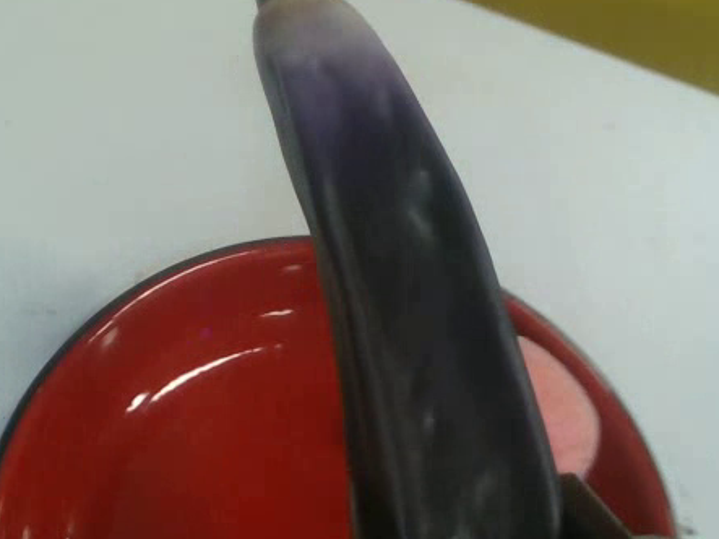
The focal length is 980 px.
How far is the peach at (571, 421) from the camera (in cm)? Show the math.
Real size ≈ 4.8 cm
Opposite edges: (551, 354), (587, 474)
Size in pixels = √((587 - 551)² + (474 - 354)²) = 125 px
Distance from the camera = focal length · real size / size in pixels = 980 · 4.8 / 125 = 37.6 cm
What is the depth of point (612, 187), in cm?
46.1
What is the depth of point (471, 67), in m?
0.481
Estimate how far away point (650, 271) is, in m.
0.444
